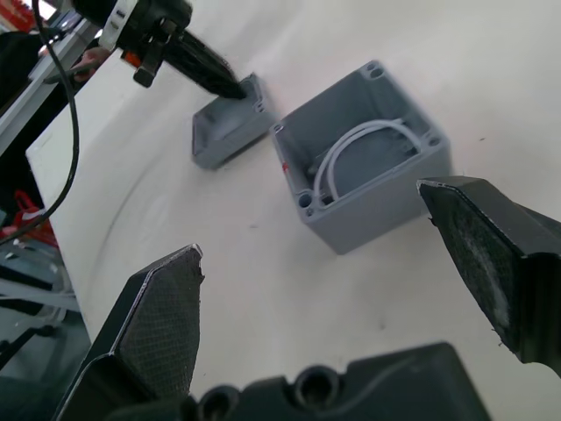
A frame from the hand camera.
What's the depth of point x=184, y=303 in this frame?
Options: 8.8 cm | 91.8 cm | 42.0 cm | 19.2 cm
8.8 cm

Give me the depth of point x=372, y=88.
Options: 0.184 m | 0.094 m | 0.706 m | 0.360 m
0.184 m

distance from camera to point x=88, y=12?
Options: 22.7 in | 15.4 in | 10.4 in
10.4 in

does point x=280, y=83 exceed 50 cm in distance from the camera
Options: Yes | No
No

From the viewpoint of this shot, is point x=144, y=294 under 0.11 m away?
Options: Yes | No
Yes

